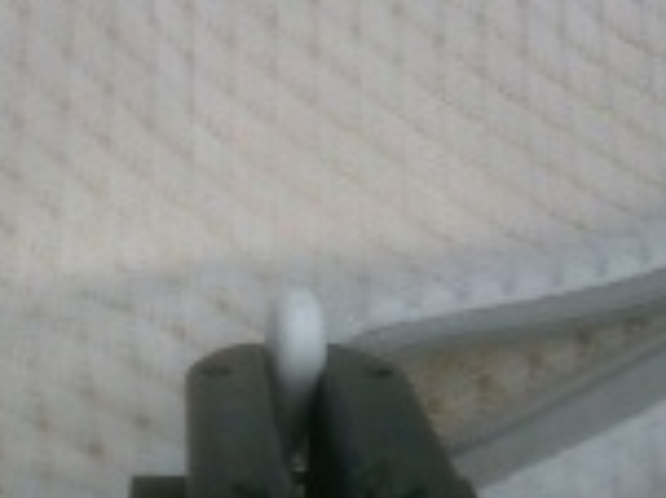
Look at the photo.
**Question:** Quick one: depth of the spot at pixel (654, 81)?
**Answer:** Roughly 15.0 centimetres

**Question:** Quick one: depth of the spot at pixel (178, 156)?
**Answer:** Roughly 14.0 centimetres

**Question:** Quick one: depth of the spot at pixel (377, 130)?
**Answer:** Roughly 14.4 centimetres

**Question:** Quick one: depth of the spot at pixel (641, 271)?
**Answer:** Roughly 13.8 centimetres

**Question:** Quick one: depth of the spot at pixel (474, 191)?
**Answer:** Roughly 14.2 centimetres

